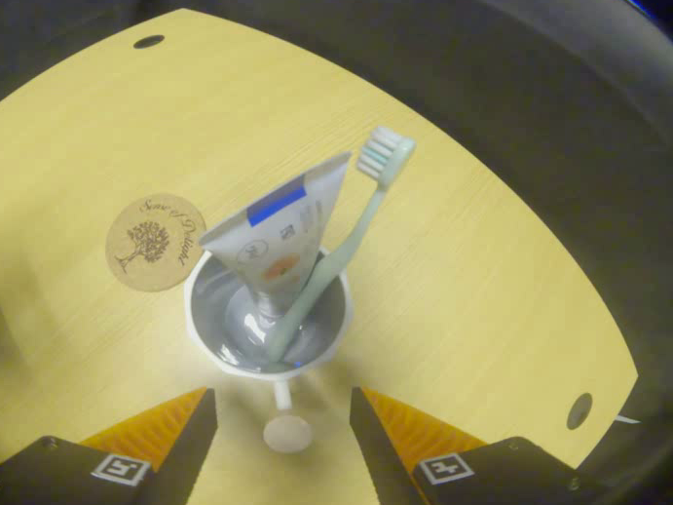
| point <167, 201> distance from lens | 10 in |
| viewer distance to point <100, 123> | 11 in |
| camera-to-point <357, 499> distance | 7 in |
